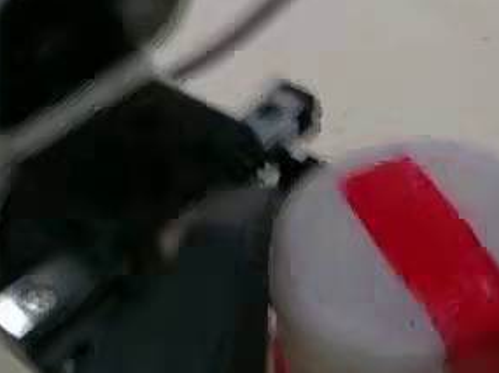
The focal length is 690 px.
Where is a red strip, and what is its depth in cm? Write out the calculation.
Pixel: (470, 296)
Edge pixels: (411, 293), (489, 253)
Span in pixels = √((489 - 411)² + (293 - 253)²) = 88 px
True span ≈ 1.1 cm
Distance from the camera = focal length × true span / span in pixels = 690 × 1.1 / 88 = 8.6 cm
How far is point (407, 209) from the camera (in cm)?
9.4
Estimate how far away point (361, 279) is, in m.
0.089
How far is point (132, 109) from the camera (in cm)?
14.6
